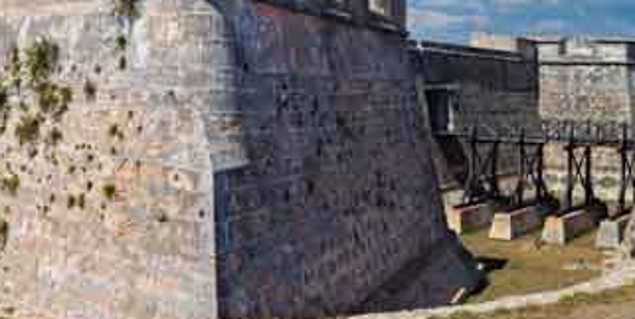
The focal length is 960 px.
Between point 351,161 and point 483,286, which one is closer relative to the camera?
point 351,161

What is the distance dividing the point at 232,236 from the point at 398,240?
21.3ft

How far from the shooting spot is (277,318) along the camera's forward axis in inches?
485

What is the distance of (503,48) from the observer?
3902 cm

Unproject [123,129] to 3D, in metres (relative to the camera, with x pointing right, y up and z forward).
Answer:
(-2.51, 0.39, 12.18)

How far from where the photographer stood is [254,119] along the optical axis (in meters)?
12.5

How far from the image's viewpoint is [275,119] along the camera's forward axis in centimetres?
1313

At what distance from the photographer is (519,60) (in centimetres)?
3862

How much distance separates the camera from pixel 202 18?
12008mm

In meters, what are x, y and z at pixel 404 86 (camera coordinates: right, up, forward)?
(1.75, 1.52, 20.23)

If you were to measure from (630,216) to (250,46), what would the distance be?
700 inches

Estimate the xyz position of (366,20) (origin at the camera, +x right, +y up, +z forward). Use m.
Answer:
(0.88, 2.56, 17.96)

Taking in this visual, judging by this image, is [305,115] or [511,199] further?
[511,199]

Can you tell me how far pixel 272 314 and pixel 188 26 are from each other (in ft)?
12.5

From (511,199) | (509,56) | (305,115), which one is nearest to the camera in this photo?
(305,115)

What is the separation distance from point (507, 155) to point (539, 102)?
552cm

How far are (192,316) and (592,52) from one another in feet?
105

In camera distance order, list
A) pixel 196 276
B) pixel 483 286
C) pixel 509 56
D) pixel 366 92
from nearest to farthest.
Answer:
pixel 196 276, pixel 366 92, pixel 483 286, pixel 509 56

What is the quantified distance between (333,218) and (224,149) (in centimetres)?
331

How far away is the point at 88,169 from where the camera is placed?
12.4 m

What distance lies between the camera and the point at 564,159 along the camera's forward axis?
3665cm

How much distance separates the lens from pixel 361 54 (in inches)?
685
